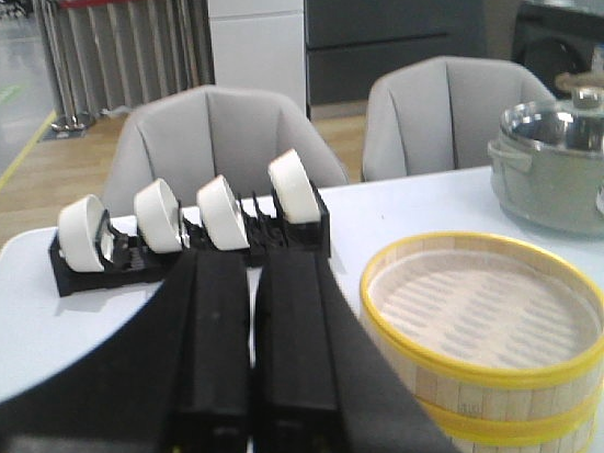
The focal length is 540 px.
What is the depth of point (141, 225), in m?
0.770
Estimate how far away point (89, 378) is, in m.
0.071
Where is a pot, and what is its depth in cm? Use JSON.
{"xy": [546, 151], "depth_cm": 77.4}
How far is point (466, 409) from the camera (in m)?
0.440
